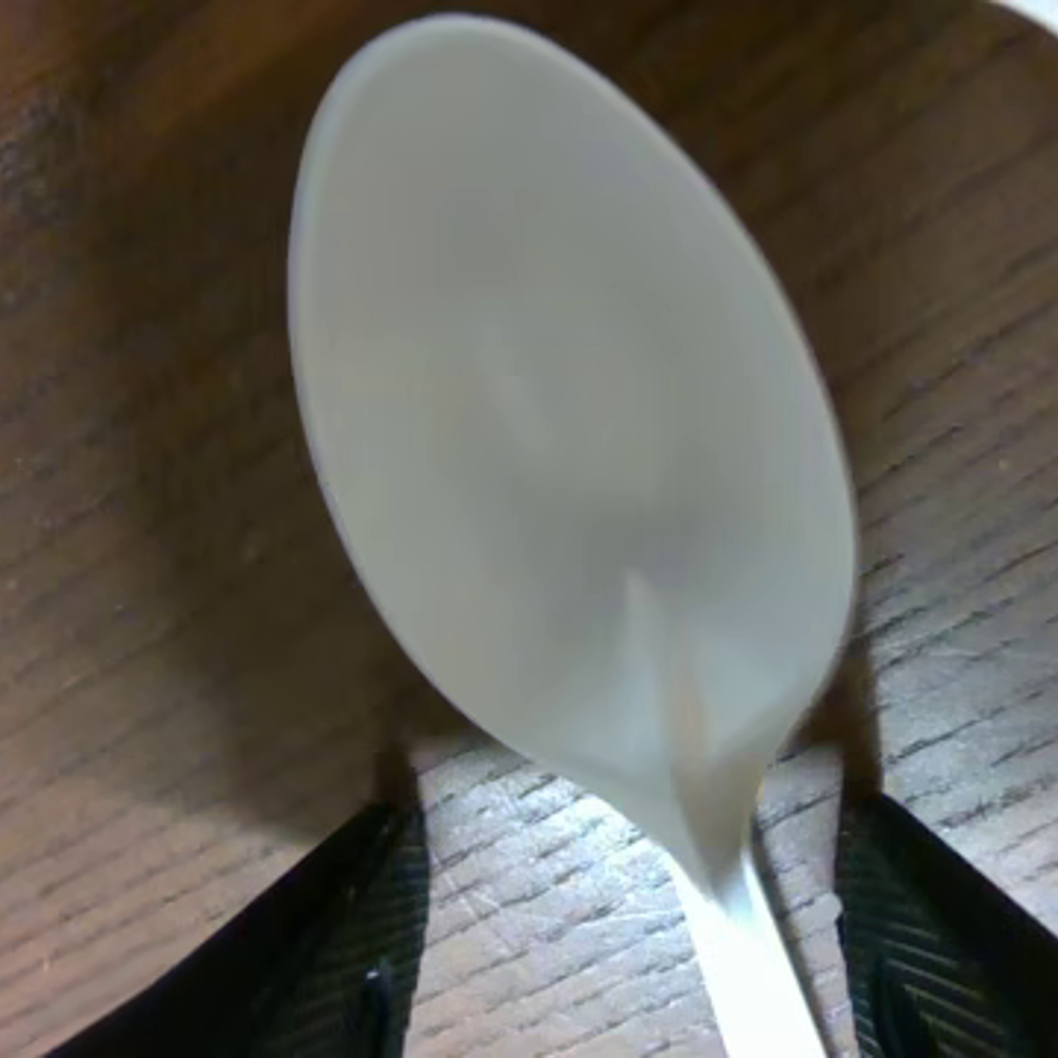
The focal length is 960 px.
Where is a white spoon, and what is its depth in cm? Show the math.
Position in the image: (568, 415)
Edge pixels: (399, 639), (836, 435)
Apparent size = sqrt((836 - 399)^2 + (639 - 435)^2) = 482 px
Actual size ≈ 4.3 cm
Distance = focal length * actual size / apparent size = 960 * 4.3 / 482 = 8.6 cm
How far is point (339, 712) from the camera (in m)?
0.091
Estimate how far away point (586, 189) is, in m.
0.072
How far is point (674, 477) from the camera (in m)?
0.081
